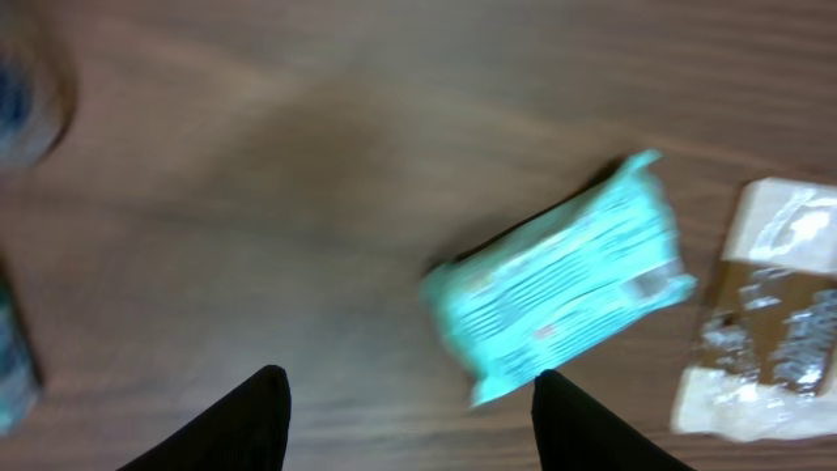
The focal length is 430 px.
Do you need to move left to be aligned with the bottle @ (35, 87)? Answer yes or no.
Yes

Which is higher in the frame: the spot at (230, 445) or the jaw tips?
The jaw tips are higher in the frame.

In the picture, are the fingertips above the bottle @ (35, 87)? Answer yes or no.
No.

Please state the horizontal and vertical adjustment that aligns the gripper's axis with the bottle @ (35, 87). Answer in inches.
The in-plane displacement from the gripper axis to the bottle @ (35, 87) amounts to 6.3 in to the left and 2.1 in up.

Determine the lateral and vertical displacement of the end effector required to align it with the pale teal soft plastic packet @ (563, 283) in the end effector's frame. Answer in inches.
The alignment correction needed for the pale teal soft plastic packet @ (563, 283) in gripper coordinates is 2.7 in to the right and 1.2 in down.

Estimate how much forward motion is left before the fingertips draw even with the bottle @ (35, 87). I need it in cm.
Around 11.5 cm to go.

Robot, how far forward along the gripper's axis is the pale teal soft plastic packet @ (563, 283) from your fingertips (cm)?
Roughly 9.7 cm.

